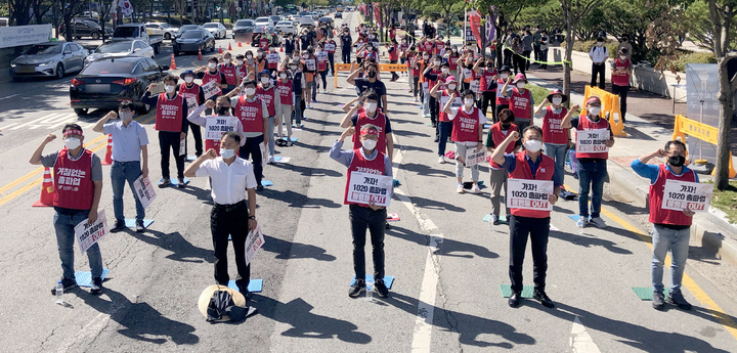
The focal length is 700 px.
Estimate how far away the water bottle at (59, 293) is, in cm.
712.1
